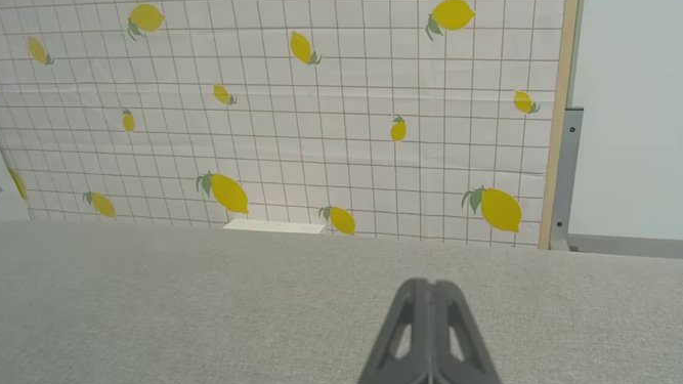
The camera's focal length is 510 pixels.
What distance is there between the surface at (650,358) and the surface at (551,94)?
A: 65.8 centimeters
B: 119.4 centimeters
C: 36.2 centimeters
Answer:
A
What's farther from the viewpoint: the surface at (551,94) or the surface at (579,336)?
A: the surface at (551,94)
B: the surface at (579,336)
Answer:
A
In this picture, how far from the camera is the surface at (650,358)?
A: 50.2 centimeters
B: 18.2 centimeters
C: 11.0 centimeters
D: 30.2 centimeters
Answer:
D
Say which is nearer to the lens: the surface at (259,142) or the surface at (536,26).
A: the surface at (536,26)
B: the surface at (259,142)
Answer:
A
Estimate the distance between the camera and the surface at (382,47).
A: 57.6 centimeters
B: 155.0 centimeters
C: 94.5 centimeters
D: 254.5 centimeters
Answer:
C
distance camera the surface at (604,356)
A: 30.8 centimeters
B: 18.5 centimeters
C: 11.1 centimeters
D: 6.7 centimeters
Answer:
A
Distance from the surface at (259,142) to the surface at (536,26)?
A: 58.0 centimeters
B: 94.8 centimeters
Answer:
A
